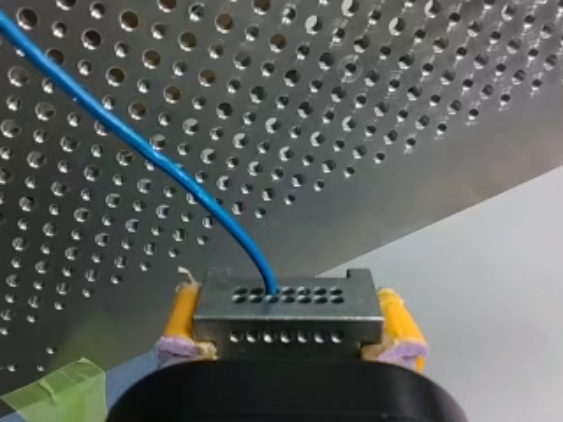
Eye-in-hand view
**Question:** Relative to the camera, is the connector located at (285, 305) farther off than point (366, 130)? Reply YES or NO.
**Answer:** NO

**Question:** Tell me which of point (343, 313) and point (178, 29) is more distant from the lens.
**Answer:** Point (178, 29), by depth.

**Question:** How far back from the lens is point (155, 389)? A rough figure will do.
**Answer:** Close to 81mm.

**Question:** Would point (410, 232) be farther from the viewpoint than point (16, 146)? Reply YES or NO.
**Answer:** YES

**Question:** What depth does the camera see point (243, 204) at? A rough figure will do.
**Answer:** About 322mm.

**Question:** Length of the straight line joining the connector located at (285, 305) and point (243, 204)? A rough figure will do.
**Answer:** Around 210mm, point to point.

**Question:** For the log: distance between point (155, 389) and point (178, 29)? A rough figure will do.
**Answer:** About 215mm apart.

